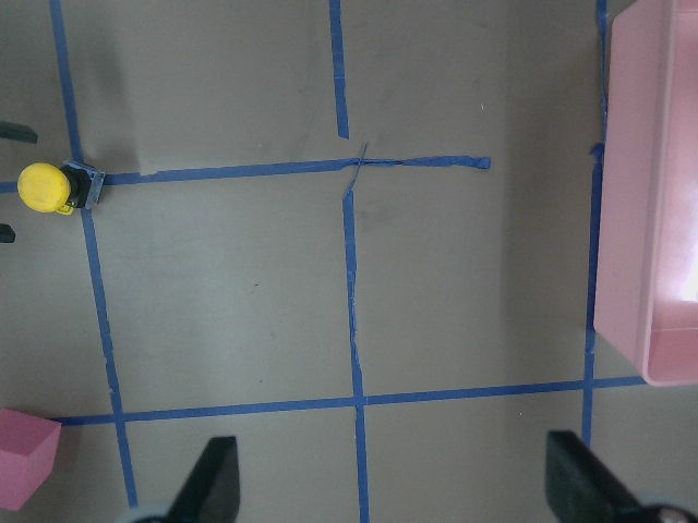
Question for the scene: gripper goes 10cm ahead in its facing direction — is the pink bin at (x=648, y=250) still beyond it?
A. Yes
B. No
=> A
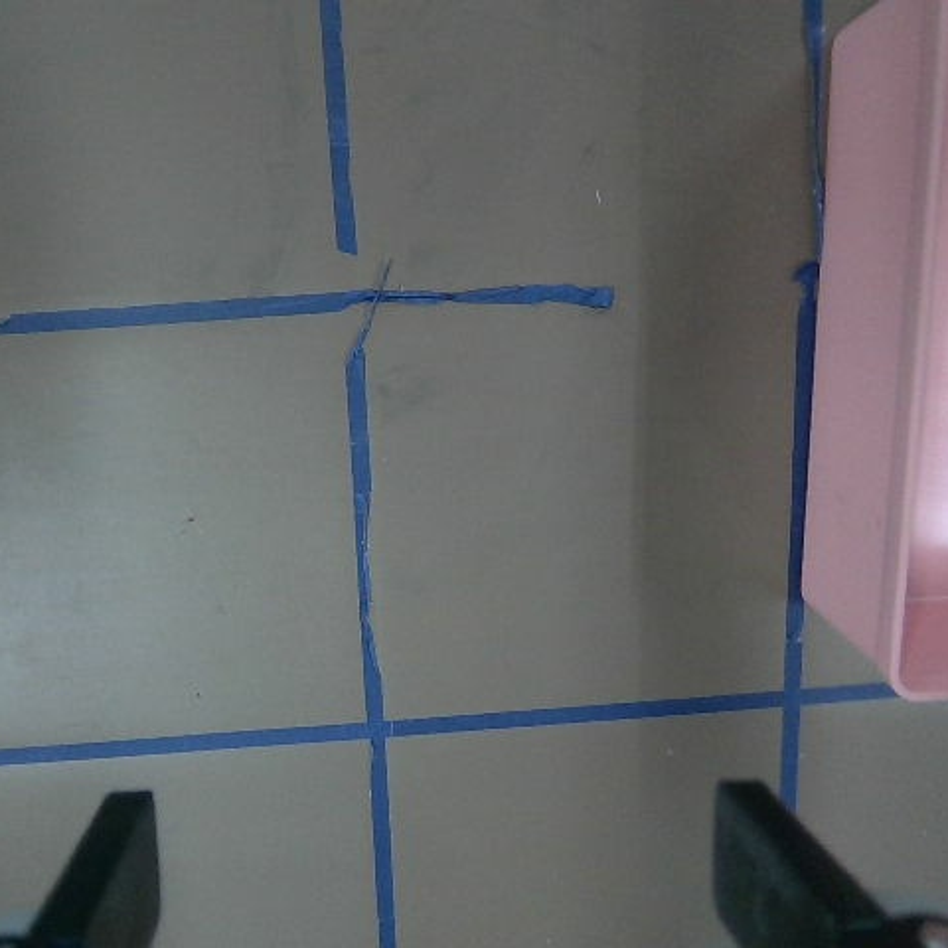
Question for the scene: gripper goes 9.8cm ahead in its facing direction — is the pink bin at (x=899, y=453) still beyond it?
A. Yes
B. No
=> A
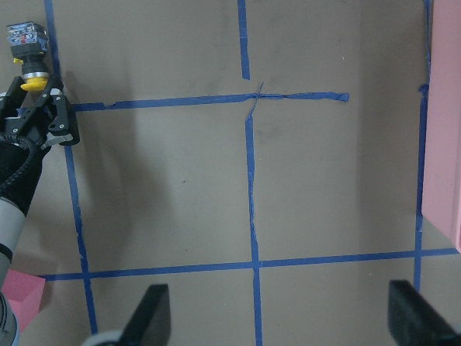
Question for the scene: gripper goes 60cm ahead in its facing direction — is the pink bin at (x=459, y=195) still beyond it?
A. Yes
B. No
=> B
